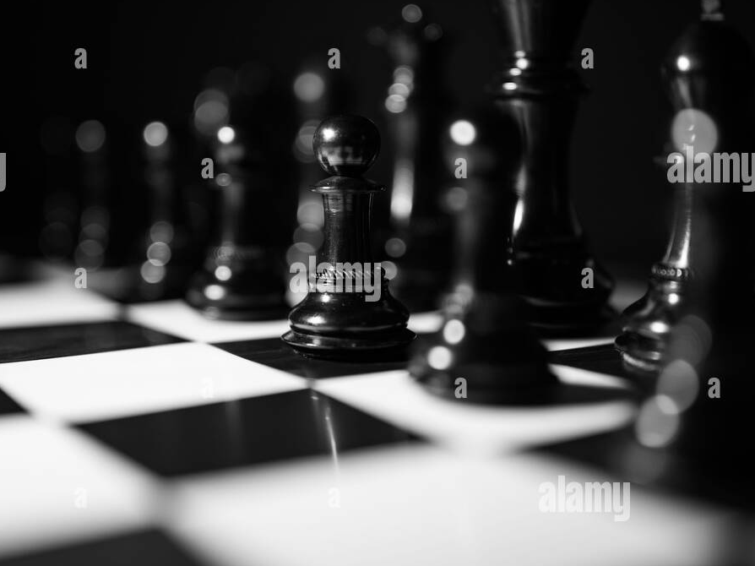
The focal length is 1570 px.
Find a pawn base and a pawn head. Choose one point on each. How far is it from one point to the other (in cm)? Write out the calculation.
Pawn base: pixel (352, 345), depth ≈ 32.6 cm
Pawn head: pixel (346, 145), depth ≈ 32.5 cm
Difference across the image ≈ 4.1 cm
Depth difference = 32.6 − 32.5 = 0.1 cm
Total distance = √(difference across the image² + depth difference²) = √(4.1² + 0.1²) = 4.1 cm
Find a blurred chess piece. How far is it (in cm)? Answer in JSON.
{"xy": [724, 205], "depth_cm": 26.4}
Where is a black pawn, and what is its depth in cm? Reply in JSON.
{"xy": [482, 291], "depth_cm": 29.7}
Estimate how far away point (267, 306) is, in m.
0.383
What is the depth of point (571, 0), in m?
0.344
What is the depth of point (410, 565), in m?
0.222
